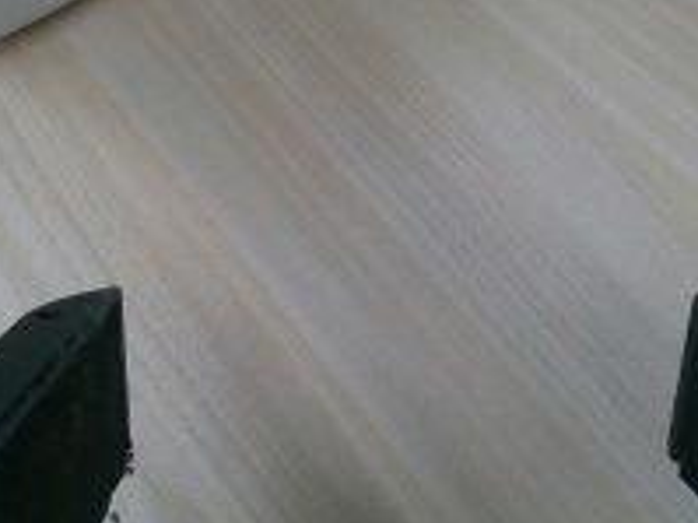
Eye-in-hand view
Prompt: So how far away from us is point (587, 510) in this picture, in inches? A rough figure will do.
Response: 6

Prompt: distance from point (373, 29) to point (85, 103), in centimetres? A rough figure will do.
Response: 7

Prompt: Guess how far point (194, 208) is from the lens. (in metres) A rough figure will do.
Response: 0.16

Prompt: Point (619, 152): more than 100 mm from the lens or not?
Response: Yes

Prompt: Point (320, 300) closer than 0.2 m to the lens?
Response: Yes

